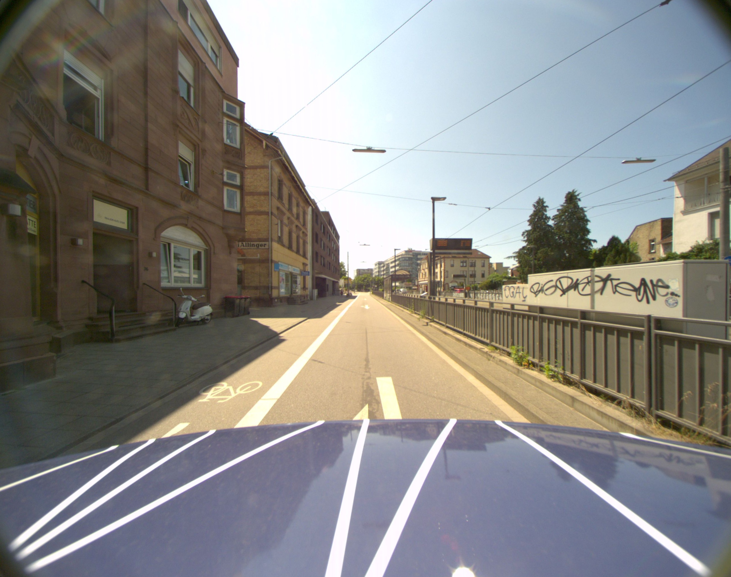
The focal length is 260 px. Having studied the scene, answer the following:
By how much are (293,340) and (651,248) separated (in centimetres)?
5922

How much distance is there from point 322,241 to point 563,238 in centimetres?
3834

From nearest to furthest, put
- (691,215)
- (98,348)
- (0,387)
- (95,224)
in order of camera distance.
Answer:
(0,387)
(98,348)
(95,224)
(691,215)

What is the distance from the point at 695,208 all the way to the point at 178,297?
34445 mm

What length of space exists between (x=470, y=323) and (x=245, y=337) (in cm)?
710

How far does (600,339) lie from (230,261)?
14741mm

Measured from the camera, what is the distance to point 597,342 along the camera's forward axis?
272 cm

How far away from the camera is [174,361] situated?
5.78m

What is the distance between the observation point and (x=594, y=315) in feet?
9.23

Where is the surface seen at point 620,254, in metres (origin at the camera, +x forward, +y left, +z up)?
(35.19, -34.69, 5.00)

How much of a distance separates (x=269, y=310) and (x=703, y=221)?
1271 inches

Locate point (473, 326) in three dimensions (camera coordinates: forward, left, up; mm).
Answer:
(5900, -2441, -814)

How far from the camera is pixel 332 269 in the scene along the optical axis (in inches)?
2205

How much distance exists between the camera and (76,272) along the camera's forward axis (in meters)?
6.38

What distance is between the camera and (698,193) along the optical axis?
1970 centimetres

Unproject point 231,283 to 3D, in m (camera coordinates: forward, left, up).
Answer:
(13.84, 7.31, 0.41)

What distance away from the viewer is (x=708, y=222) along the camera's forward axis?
18518 mm

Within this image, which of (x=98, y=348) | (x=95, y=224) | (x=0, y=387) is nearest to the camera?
(x=0, y=387)

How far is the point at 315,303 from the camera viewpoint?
93.9ft

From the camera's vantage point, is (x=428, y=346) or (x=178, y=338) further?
(x=178, y=338)

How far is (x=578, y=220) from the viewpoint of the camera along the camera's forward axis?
39.3 meters

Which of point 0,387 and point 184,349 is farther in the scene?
point 184,349

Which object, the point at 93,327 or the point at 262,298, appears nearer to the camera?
the point at 93,327
